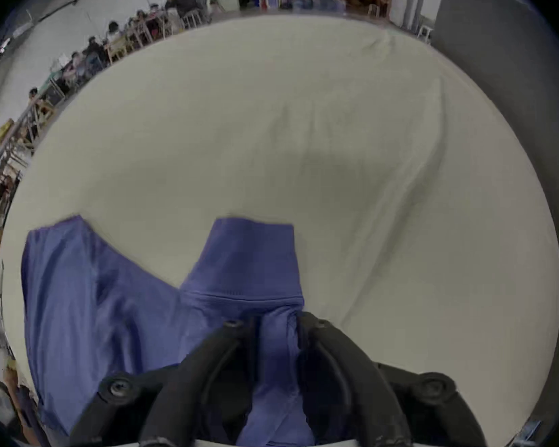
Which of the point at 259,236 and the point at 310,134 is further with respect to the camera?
the point at 310,134

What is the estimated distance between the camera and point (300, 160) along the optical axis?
16.7 centimetres

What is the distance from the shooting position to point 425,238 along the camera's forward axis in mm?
134

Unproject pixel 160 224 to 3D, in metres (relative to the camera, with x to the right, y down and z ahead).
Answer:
(-0.107, 0.000, 0.152)

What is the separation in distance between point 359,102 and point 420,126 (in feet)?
0.282

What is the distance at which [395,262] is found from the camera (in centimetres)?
13.0

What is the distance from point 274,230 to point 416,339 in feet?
0.480

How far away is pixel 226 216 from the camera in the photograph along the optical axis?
0.493ft

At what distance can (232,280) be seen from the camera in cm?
10.8

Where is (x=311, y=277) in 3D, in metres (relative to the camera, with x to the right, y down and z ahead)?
(0.023, 0.039, 0.133)

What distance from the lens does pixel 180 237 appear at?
0.481ft

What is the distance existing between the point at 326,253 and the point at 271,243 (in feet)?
0.139

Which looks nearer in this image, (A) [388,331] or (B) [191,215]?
(A) [388,331]

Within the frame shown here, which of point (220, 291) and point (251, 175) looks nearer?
point (220, 291)

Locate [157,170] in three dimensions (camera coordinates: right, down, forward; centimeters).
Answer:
(-13.1, -5.8, 17.7)

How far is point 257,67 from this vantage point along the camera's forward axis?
251 millimetres

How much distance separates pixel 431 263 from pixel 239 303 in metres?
0.153

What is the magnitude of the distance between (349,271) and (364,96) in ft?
0.751

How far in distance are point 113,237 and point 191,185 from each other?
4.08 inches

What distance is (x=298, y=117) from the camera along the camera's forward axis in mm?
191

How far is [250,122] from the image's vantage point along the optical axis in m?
0.192
